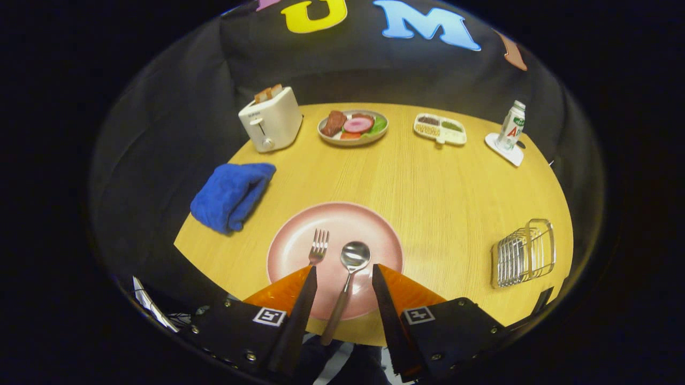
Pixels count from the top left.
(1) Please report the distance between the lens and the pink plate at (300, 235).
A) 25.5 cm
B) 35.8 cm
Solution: A) 25.5 cm
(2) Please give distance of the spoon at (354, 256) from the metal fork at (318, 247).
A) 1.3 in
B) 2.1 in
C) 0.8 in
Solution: B) 2.1 in
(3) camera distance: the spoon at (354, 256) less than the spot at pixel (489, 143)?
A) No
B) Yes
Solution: B) Yes
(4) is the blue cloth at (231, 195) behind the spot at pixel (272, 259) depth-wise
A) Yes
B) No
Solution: A) Yes
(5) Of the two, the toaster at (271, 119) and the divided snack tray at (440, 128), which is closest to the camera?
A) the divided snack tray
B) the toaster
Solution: B) the toaster
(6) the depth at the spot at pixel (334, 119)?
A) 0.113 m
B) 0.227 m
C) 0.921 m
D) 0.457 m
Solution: D) 0.457 m
